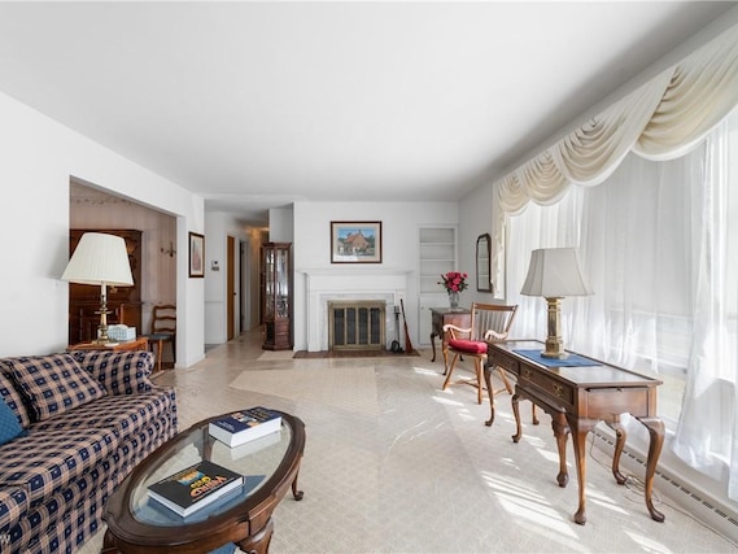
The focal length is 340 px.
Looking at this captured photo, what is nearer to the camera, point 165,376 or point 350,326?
point 165,376

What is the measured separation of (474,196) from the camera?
17.4ft

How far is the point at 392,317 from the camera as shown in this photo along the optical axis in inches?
231

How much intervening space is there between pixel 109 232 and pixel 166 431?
380 centimetres

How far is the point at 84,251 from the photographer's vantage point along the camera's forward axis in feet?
8.53

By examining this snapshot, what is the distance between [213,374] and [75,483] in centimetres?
289

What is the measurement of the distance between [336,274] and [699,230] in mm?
4481

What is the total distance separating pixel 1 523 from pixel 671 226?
133 inches

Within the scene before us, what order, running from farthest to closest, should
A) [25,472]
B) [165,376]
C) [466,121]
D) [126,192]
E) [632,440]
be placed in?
[165,376] → [126,192] → [466,121] → [632,440] → [25,472]

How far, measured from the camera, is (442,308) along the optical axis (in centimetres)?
553

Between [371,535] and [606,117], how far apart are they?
2.77 metres

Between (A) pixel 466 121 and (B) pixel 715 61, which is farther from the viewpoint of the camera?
(A) pixel 466 121

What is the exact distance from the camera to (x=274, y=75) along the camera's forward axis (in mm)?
2098

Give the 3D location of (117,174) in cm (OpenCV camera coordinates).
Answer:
(-254, -103, 336)

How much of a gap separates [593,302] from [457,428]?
56.6 inches

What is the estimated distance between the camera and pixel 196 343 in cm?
499

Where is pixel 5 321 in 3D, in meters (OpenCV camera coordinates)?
(-2.47, 0.30, 2.22)

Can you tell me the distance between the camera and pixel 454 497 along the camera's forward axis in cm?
196

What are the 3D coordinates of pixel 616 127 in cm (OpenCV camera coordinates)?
(150, -91, 216)

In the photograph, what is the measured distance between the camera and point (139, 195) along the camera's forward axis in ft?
12.2

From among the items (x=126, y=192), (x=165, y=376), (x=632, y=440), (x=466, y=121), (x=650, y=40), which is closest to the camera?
(x=650, y=40)

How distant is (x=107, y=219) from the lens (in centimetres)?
491
